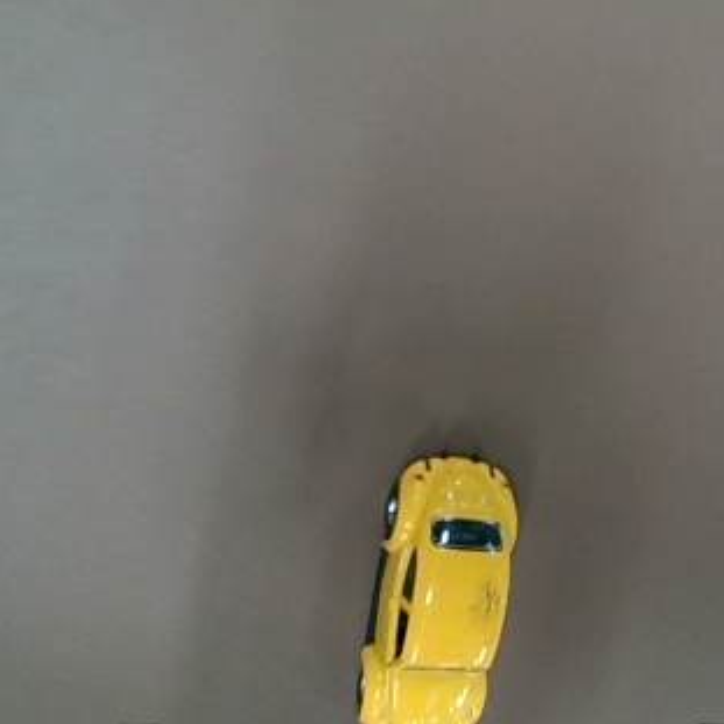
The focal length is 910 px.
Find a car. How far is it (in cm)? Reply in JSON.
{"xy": [441, 627], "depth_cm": 30.4}
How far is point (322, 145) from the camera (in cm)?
29.4
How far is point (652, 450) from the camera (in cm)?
35.7
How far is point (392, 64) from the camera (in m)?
0.295
